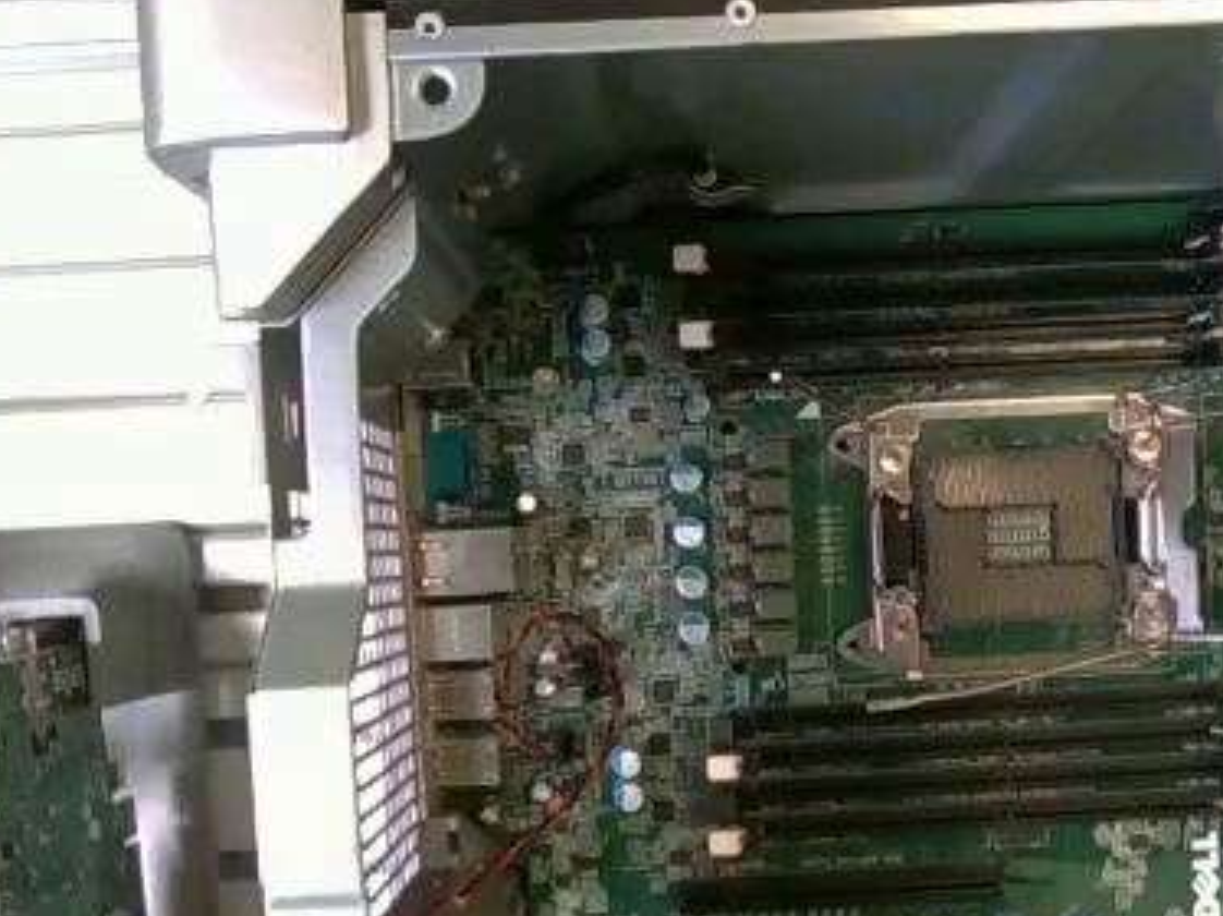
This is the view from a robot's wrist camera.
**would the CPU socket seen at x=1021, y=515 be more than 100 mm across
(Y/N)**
N

